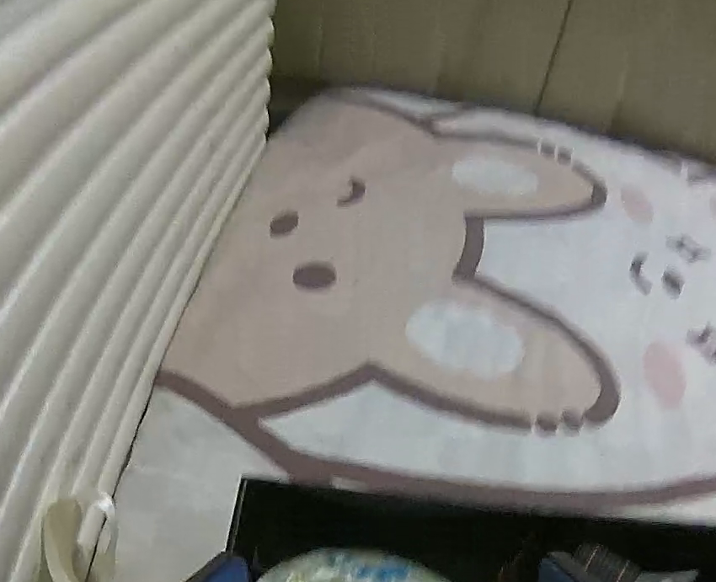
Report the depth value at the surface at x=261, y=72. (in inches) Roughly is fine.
Looks like 16 inches.
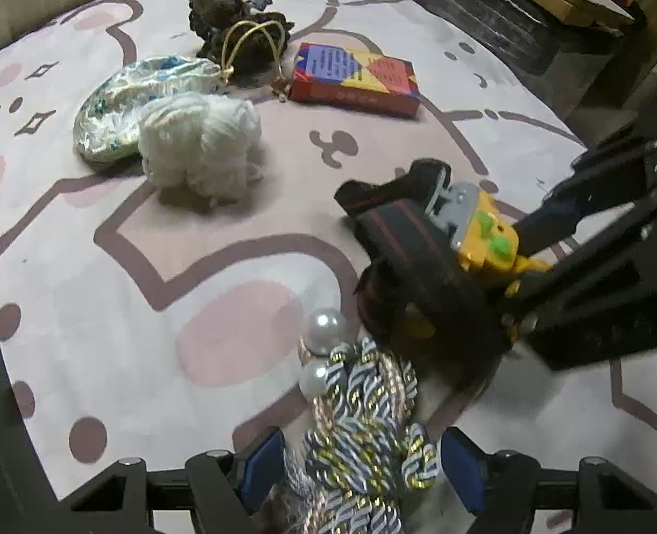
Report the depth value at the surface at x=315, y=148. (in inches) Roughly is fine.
Looks like 10 inches.
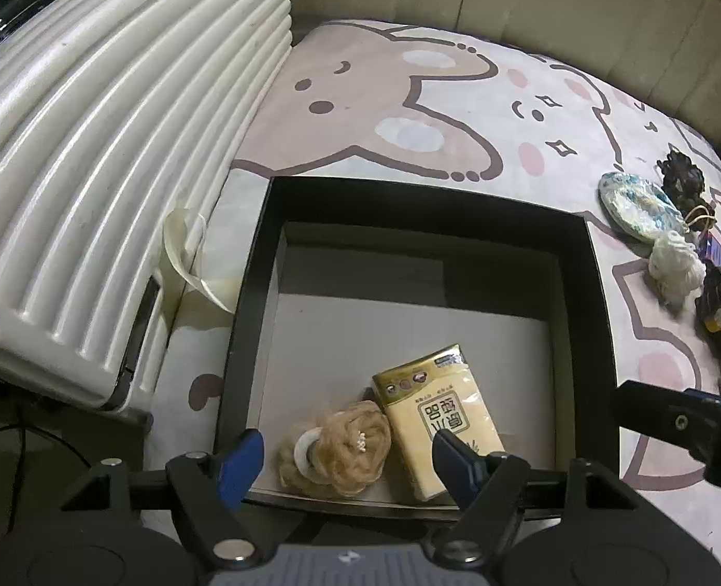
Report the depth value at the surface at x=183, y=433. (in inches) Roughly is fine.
Looks like 9 inches.
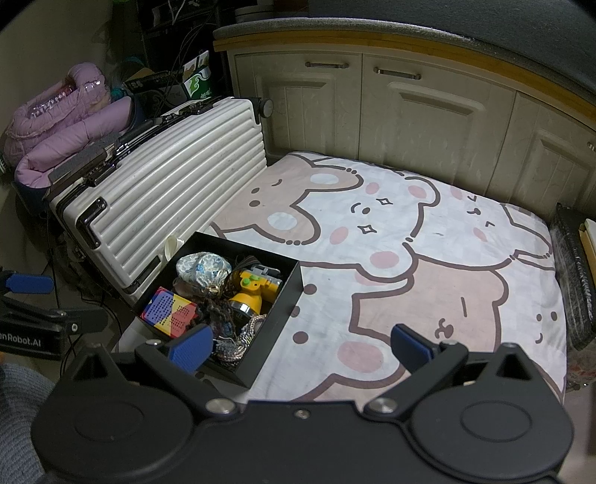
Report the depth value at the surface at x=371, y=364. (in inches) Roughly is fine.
Looks like 13 inches.
